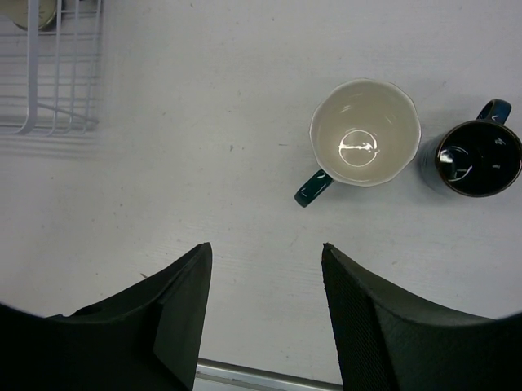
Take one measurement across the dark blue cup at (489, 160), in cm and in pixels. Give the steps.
True size ≈ 6.1 cm
Edge pixels: (462, 123), (508, 186)
Apparent size = √((508 - 462)² + (186 - 123)²) = 78 px
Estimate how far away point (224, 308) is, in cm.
39.0
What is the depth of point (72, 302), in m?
0.441
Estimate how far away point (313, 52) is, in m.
0.358
